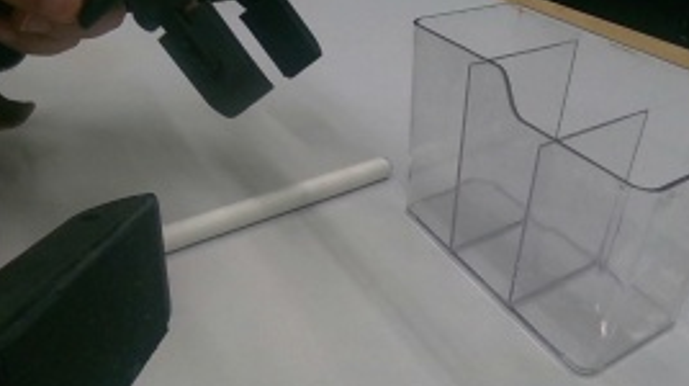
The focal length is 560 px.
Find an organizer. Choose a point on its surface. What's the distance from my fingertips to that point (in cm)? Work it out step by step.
Where the fingertips would meet: at (413, 220), depth ≈ 11.2 cm
Organizer: at (572, 189), depth ≈ 18.2 cm
Forward = object depth − fingertip depth = 18.2 − 11.2 = 7.0 cm
Right of the fingertips ≈ 5.8 cm
Down from the fingertips ≈ -0.5 cm
Distance = √(forward² + right² + down²) = √(7.0² + 5.8² + (-0.5)²) = 9.1 cm
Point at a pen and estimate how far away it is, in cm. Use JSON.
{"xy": [276, 202], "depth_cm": 28.4}
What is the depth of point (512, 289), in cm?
22.9
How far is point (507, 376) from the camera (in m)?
0.208
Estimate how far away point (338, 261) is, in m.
0.261
